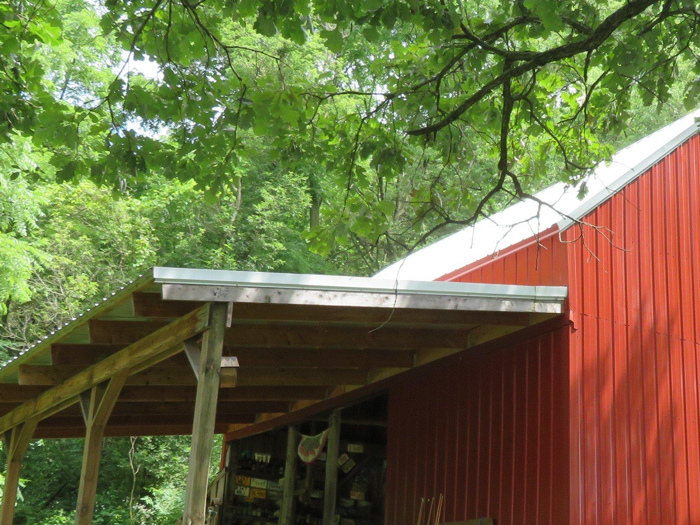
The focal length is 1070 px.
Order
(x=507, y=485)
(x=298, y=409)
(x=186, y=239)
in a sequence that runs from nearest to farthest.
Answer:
1. (x=507, y=485)
2. (x=298, y=409)
3. (x=186, y=239)

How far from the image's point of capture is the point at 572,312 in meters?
9.33

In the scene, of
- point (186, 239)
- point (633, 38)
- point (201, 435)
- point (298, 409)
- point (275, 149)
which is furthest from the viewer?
point (186, 239)

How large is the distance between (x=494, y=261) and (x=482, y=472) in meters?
2.12

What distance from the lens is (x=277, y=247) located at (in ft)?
83.9

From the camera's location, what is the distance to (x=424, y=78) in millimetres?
5935

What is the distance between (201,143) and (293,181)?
2105 cm

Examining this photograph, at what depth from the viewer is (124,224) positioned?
84.0 feet

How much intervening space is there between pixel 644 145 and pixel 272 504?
250 inches

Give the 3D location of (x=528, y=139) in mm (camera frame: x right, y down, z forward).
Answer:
(1111, -760, 6647)

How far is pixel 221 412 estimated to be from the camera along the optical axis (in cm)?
1377

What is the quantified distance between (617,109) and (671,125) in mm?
5180

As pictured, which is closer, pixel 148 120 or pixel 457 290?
pixel 148 120

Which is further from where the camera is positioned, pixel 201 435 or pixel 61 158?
pixel 201 435

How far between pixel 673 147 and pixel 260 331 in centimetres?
459

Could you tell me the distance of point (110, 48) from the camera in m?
22.0

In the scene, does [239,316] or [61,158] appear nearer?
[61,158]

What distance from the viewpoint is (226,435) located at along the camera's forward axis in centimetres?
1507

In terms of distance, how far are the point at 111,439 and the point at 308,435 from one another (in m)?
13.4

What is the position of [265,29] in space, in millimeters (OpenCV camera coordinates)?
(-403, -1150, 5600)

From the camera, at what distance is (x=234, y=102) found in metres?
6.37

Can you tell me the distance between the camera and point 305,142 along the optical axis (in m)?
6.40

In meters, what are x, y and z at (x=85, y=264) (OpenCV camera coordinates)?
(-5.84, 0.10, 25.37)
